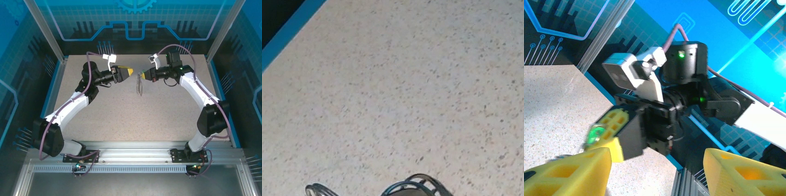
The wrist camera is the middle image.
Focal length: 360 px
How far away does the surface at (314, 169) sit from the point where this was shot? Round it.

Roughly 0.47 m.

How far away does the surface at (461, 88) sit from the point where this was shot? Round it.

Roughly 0.42 m.

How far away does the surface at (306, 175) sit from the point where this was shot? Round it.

Roughly 0.48 m.

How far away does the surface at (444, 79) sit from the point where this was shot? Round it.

Roughly 0.44 m.

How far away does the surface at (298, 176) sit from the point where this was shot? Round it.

Roughly 0.48 m.

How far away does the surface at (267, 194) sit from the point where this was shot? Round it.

Roughly 0.50 m.

